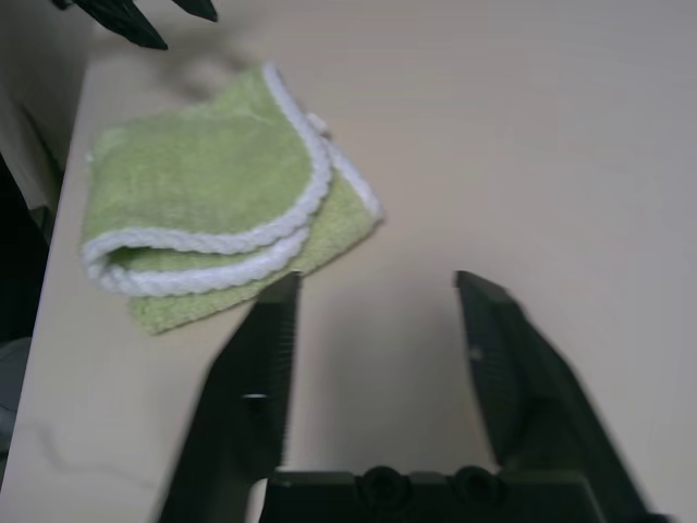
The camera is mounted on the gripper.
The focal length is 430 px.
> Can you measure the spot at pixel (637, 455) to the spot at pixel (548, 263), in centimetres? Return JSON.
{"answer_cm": 8.4}
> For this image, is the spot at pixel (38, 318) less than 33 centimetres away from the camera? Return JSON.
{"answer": true}
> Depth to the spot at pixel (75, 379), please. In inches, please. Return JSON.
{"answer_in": 7.6}
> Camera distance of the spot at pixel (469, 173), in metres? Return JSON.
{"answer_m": 0.237}
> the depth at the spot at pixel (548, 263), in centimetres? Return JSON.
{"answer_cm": 19.7}
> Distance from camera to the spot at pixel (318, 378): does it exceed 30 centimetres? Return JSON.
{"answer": false}
